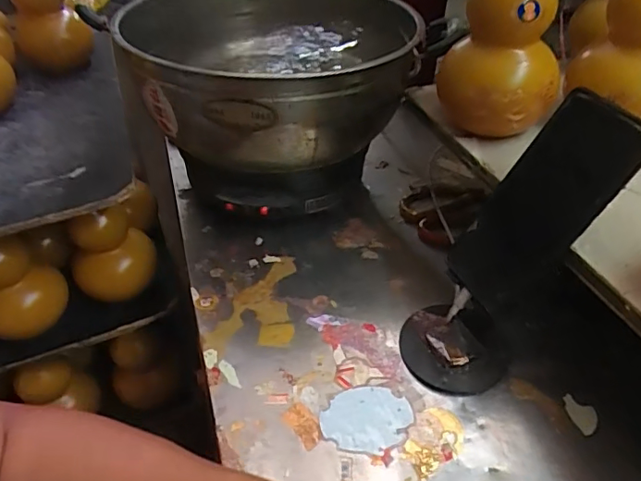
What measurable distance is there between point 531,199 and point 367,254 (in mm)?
200

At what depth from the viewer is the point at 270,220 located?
0.581m

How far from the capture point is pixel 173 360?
72.2 centimetres

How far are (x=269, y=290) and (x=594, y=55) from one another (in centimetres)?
35.7

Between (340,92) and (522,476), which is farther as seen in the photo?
(340,92)

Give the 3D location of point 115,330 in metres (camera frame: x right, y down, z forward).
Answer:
(-0.246, 0.108, 0.643)

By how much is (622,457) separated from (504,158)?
0.249m

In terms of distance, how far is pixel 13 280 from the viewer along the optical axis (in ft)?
1.971

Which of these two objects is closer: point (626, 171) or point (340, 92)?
point (626, 171)

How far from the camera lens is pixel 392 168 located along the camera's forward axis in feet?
2.293

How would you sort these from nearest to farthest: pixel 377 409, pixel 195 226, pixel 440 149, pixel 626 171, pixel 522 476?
pixel 626 171 → pixel 522 476 → pixel 377 409 → pixel 195 226 → pixel 440 149

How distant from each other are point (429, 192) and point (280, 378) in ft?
0.973

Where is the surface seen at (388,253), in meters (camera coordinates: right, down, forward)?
(0.071, 0.014, 0.561)

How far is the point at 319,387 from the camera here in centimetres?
43.5

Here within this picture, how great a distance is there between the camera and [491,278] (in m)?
0.402

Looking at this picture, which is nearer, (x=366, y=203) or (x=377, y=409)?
(x=377, y=409)

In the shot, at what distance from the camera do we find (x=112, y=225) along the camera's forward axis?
0.626 m

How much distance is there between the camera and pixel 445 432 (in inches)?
16.02

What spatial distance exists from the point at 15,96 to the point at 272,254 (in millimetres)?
397

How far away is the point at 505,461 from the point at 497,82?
11.88 inches

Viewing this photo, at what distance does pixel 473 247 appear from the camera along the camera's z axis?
16.69 inches

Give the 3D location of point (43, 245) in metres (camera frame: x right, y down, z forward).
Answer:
(-0.355, 0.006, 0.690)

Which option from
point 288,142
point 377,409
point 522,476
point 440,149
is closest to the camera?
point 522,476
